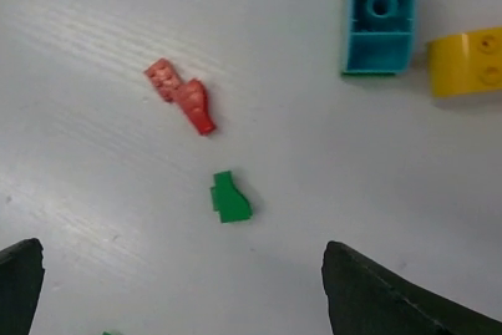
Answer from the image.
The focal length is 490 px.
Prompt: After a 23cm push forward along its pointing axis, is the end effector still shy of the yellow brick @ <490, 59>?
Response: no

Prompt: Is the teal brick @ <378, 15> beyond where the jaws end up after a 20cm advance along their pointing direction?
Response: no

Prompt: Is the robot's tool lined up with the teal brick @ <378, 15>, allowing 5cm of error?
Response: no

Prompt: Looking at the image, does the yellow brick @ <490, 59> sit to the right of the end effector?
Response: yes

